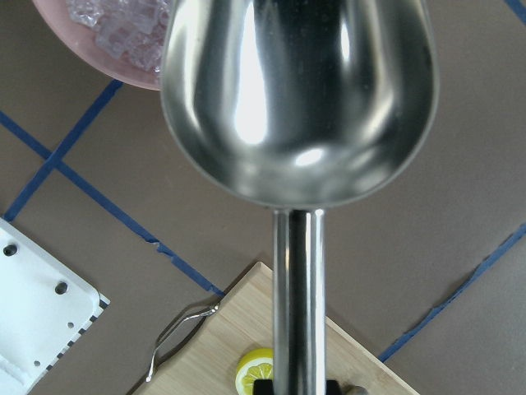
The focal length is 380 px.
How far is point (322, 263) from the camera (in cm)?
10.8
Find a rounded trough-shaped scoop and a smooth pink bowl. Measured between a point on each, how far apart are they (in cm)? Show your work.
Rounded trough-shaped scoop: at (298, 102), depth ~ 12.4 cm
Smooth pink bowl: at (77, 36), depth ~ 26.9 cm
Gap in the image plane ~ 16.6 cm
Depth gap = 26.9 - 12.4 = 14.5 cm
Total distance = sqrt(gap in the image plane**2 + depth gap**2) = sqrt(16.6**2 + 14.5**2) = 22.0 cm
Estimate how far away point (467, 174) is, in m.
0.378
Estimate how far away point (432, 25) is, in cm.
34.7
